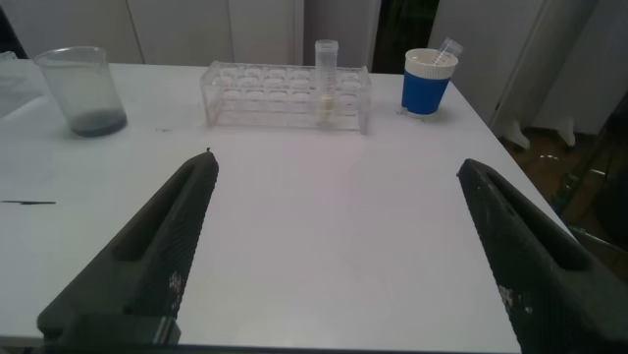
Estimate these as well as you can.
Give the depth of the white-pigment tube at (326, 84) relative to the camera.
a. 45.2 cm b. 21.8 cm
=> a
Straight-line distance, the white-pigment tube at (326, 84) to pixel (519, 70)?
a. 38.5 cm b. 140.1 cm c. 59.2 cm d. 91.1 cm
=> b
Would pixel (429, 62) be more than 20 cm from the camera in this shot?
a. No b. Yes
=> b
